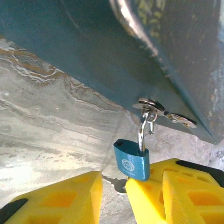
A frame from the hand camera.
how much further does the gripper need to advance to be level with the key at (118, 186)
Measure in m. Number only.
0.064
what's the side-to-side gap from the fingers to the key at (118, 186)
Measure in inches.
0.5 left
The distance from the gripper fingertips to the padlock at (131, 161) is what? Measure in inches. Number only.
0.9
